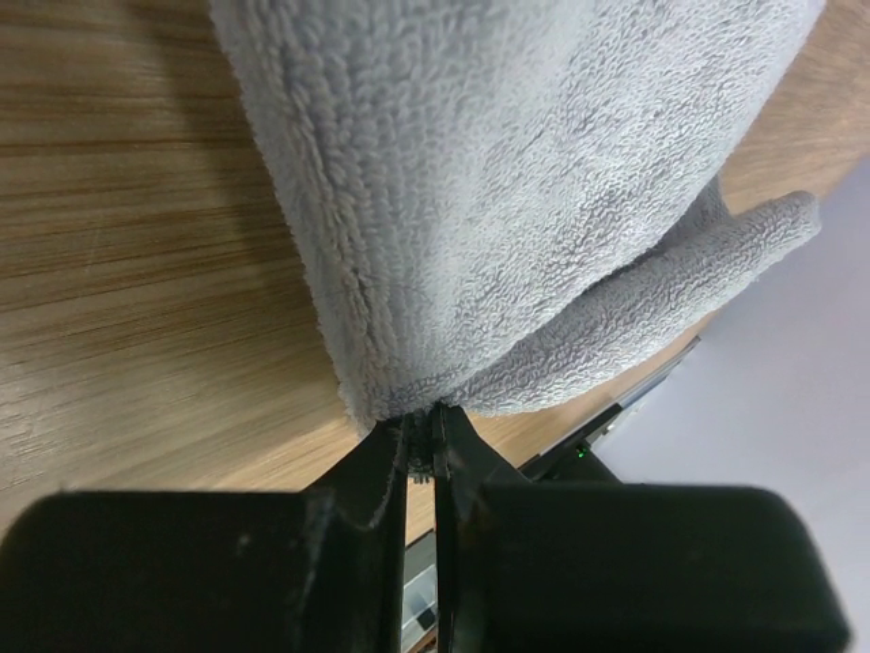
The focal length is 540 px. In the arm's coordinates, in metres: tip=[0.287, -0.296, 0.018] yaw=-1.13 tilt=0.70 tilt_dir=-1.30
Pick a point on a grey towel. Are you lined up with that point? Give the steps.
Grey towel: pixel (494, 169)
Where the gripper would land, going straight down: (403, 372)
Offset right in the image ~ 0.014 m
Offset up in the image ~ 0.073 m
Image right, in the arm's axes = (cos(yaw), sin(yaw)) = (cos(-1.13), sin(-1.13)) = (0.427, -0.904)
Image up, in the arm's axes = (-sin(yaw), cos(yaw)) = (0.904, 0.427)
Move = offset right * image right + offset up * image up = 0.014 * (0.427, -0.904) + 0.073 * (0.904, 0.427) = (0.072, 0.019) m
Target = tip + move = (0.287, -0.296) + (0.072, 0.019) = (0.359, -0.277) m
Length of the move = sqrt(0.072**2 + 0.019**2) = 0.074 m
Lined up (within 0.02 m)? 0.074 >= 0.02, so no
